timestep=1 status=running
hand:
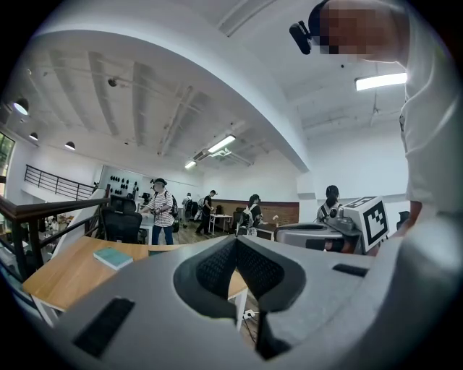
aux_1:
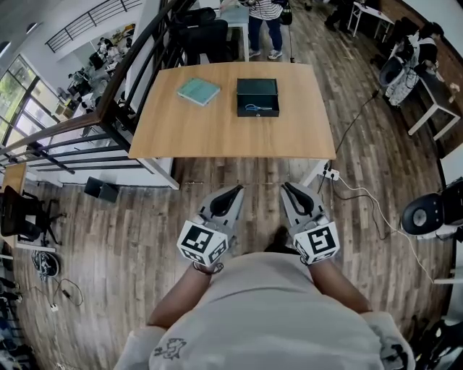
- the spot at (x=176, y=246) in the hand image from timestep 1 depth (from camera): 1.0 m.
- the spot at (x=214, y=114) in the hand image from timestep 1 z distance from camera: 2.6 m.
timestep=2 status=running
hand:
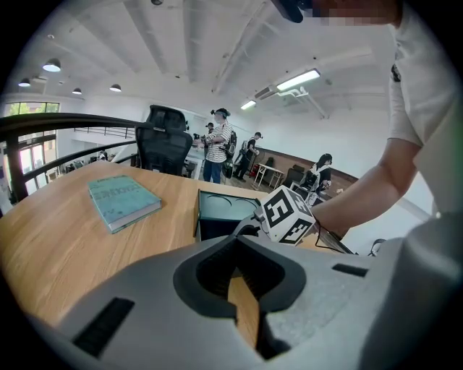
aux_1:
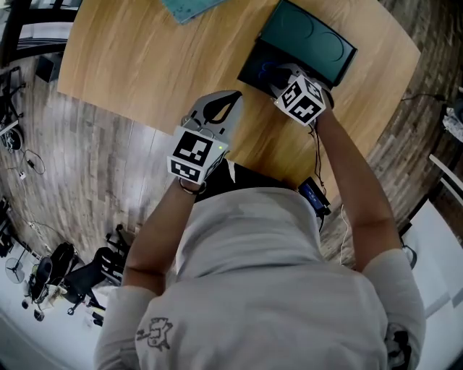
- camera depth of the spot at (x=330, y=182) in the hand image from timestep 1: 2.0 m.
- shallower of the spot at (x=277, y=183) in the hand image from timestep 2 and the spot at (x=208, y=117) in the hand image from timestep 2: The spot at (x=277, y=183) in the hand image from timestep 2.
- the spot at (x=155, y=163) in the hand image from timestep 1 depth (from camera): 5.1 m.
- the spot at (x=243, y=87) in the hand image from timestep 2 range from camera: 3.4 m.
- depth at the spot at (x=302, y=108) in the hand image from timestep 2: 2.9 m.
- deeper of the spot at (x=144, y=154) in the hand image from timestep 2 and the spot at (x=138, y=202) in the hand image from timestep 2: The spot at (x=144, y=154) in the hand image from timestep 2.
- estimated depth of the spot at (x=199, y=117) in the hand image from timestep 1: 2.7 m.
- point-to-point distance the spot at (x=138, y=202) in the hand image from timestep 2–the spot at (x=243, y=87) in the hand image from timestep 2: 5.0 m.
